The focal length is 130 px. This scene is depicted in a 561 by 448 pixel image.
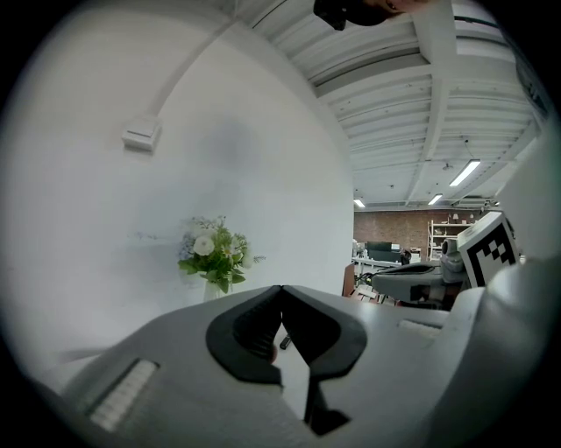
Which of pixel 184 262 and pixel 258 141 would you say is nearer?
pixel 184 262

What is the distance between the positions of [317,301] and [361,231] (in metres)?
7.040

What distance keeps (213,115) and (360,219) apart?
7049 millimetres

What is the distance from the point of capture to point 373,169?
8.664 feet

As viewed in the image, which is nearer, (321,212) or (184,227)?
(184,227)

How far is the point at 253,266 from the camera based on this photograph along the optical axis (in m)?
0.497

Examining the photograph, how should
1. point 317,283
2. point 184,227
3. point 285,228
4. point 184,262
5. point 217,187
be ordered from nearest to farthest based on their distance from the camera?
point 184,262
point 184,227
point 217,187
point 285,228
point 317,283

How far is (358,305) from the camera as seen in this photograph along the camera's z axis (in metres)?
0.067

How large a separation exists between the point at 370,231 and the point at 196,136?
23.282 feet

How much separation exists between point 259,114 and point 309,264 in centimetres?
87.5

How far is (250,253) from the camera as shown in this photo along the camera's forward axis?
0.985 feet

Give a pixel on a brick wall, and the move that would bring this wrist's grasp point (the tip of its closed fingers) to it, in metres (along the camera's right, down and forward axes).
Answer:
(390, 223), offset (5.249, -0.042, 5.094)

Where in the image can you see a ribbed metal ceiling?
(412, 88)

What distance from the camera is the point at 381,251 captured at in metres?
2.887

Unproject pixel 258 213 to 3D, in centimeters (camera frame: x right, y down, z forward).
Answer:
(-8.6, -4.1, 51.7)

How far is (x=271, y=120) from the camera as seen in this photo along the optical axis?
0.562m

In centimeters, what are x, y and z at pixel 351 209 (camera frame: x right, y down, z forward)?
(93.5, -18.1, 160.6)

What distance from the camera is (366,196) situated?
4711 millimetres

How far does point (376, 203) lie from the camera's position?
17.601 ft
